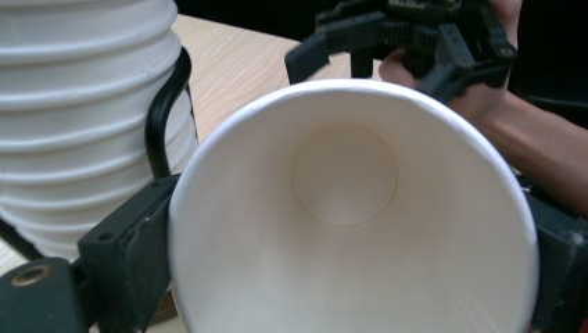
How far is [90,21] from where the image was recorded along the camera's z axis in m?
0.082

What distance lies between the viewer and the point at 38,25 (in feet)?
0.248

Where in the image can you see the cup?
(347, 208)

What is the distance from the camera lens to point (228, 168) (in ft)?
0.260

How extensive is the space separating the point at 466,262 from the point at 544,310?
18mm

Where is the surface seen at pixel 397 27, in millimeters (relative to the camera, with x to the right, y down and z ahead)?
(68, -93, 199)

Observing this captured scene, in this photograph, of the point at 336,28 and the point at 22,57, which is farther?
the point at 336,28

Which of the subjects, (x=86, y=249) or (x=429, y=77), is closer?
(x=86, y=249)

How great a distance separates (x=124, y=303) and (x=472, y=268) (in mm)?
81

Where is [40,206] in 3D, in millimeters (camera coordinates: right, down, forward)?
(-90, 14, 106)

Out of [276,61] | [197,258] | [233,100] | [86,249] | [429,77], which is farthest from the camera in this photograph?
[276,61]

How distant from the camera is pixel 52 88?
0.277ft

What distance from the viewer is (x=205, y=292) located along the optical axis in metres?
0.079

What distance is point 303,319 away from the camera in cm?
9.1

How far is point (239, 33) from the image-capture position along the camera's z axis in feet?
1.664

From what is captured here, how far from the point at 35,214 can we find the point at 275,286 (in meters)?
0.095

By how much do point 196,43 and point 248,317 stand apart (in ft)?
1.514

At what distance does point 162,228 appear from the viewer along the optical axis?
7.1 centimetres
